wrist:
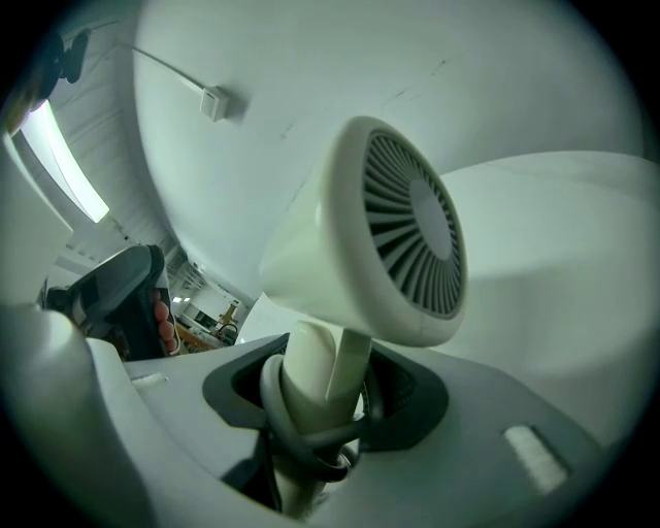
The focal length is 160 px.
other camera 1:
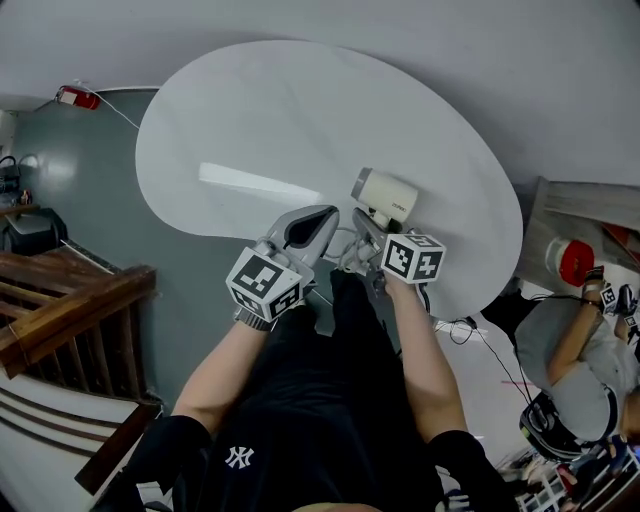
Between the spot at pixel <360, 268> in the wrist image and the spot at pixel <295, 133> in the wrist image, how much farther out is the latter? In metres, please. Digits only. 0.272
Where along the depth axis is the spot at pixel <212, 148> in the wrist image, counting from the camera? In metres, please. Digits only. 0.420
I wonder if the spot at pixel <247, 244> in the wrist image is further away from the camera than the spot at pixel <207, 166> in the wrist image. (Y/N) Y
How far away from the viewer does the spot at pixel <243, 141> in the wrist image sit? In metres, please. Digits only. 0.373
